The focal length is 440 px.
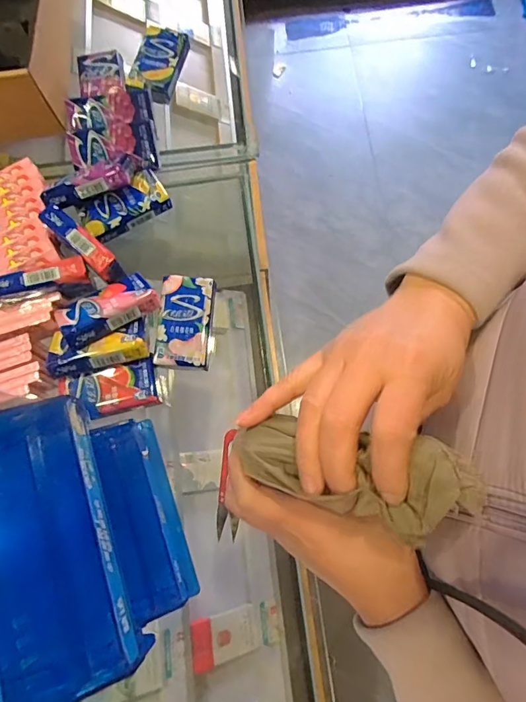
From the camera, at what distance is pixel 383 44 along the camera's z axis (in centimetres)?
155.7

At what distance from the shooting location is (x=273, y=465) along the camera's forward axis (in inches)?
10.03

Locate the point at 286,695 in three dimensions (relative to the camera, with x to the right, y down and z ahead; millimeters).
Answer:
(32, 475, 609)

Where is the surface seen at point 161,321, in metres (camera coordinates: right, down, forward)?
(-0.098, -0.029, 0.429)

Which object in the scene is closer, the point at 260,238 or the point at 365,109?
the point at 260,238

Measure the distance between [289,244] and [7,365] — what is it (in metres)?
1.10

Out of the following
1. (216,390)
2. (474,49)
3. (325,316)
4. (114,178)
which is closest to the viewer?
(114,178)

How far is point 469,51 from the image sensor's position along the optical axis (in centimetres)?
149.0

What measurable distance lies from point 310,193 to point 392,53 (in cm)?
59.9

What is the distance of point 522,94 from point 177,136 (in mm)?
1293

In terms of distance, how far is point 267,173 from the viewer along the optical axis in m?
1.47

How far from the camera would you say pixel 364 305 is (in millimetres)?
1363

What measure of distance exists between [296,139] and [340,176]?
8.14 inches

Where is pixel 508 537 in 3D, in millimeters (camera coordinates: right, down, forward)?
(124, 94, 223)

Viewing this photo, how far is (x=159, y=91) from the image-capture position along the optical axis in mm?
505

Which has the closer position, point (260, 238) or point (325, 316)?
point (260, 238)

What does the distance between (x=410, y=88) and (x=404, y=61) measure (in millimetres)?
109

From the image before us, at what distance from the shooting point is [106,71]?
510 mm

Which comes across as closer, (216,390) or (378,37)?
(216,390)

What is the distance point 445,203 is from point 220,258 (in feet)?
3.20

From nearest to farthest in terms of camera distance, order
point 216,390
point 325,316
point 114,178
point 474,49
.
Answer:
1. point 114,178
2. point 216,390
3. point 325,316
4. point 474,49

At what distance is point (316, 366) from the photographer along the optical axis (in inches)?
10.59

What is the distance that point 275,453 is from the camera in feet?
0.84
